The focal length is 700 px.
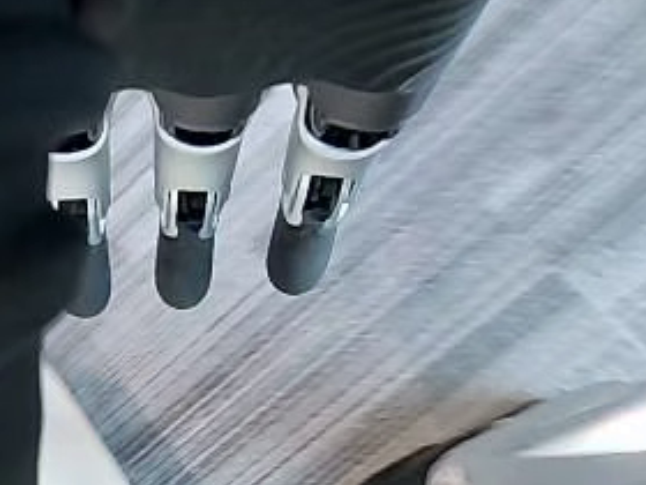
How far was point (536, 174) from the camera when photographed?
586 millimetres

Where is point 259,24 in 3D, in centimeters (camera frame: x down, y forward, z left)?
(-2.3, 7.9, 0.7)

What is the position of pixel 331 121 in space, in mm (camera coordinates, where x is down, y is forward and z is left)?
(-21, 136, -1)

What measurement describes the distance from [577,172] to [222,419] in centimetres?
31.9

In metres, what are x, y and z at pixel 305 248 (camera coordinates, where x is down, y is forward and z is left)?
(0.002, 0.187, 0.005)

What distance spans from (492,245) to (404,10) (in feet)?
1.652

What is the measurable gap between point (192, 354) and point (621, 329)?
313 mm

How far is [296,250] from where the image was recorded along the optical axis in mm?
187

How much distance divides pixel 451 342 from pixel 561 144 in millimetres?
164

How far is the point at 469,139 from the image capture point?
601 millimetres

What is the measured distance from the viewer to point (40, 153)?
55 mm

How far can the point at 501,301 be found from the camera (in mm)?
563

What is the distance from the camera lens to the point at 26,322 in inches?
2.19

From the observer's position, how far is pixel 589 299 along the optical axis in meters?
0.557

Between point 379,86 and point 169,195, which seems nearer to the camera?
point 379,86

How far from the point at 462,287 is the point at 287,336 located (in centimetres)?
13.5

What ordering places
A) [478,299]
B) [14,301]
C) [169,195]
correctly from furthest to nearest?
[478,299]
[169,195]
[14,301]

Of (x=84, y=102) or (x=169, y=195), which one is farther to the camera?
(x=169, y=195)

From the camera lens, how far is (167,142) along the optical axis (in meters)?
0.149

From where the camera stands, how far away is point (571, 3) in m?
0.620

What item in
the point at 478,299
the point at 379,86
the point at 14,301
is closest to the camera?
the point at 14,301

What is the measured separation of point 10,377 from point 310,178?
0.361 feet
